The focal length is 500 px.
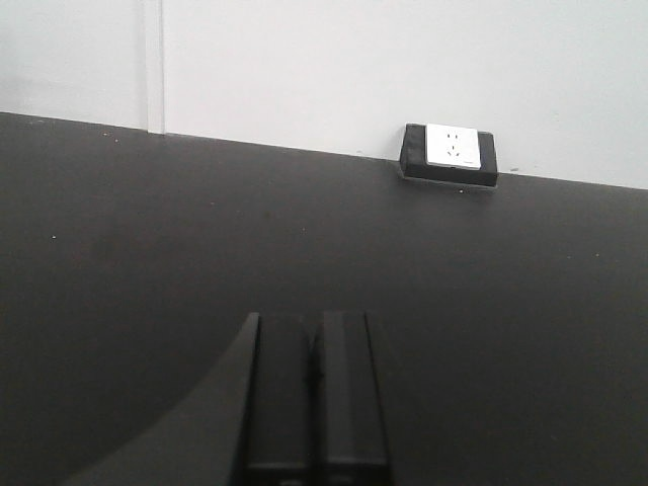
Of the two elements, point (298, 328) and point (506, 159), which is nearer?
point (298, 328)

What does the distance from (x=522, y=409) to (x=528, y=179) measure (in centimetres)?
58.4

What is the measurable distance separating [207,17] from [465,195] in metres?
0.48

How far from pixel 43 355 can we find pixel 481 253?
443 millimetres

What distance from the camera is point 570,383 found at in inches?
14.99

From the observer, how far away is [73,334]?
369mm

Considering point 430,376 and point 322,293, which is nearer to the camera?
point 430,376

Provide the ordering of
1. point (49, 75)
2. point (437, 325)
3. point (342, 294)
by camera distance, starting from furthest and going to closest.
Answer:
1. point (49, 75)
2. point (342, 294)
3. point (437, 325)

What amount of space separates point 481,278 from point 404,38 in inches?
17.38

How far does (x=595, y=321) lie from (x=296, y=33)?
0.58m

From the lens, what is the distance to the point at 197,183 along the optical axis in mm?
673

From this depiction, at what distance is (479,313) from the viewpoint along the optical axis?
45.6 centimetres

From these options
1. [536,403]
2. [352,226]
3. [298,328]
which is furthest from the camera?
[352,226]

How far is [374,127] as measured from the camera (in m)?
0.85

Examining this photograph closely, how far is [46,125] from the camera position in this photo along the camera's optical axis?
0.84 meters

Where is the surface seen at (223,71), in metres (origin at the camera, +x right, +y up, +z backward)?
(-0.142, 0.248, -0.826)

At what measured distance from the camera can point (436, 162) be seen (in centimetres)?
78.5

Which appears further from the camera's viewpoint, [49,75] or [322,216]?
[49,75]

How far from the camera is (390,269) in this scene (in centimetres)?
51.2

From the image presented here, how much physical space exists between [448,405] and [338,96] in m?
0.59

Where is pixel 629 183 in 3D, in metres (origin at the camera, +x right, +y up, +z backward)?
(0.554, 0.066, -0.872)

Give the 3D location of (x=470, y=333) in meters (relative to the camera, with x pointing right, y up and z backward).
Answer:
(0.136, -0.095, -0.426)

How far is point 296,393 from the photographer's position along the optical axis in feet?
0.30
